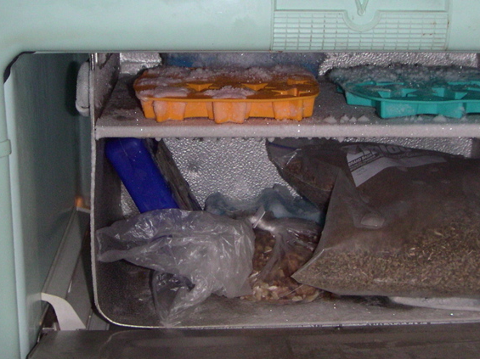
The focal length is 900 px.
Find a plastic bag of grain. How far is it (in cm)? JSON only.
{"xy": [414, 226], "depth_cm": 94.4}
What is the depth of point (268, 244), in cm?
101.5
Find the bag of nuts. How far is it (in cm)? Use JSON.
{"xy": [281, 259], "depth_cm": 98.5}
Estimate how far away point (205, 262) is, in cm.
93.3
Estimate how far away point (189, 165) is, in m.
1.156
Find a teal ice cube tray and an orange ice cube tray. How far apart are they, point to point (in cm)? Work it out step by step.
Teal ice cube tray: at (428, 91), depth ~ 91.1 cm
Orange ice cube tray: at (227, 92), depth ~ 85.0 cm
Gap across the image ~ 19.8 cm
Depth gap = 91.1 - 85.0 = 6.1 cm
Straight-line distance = sqrt(gap across the image**2 + depth gap**2) = sqrt(19.8**2 + 6.1**2) = 20.7 cm
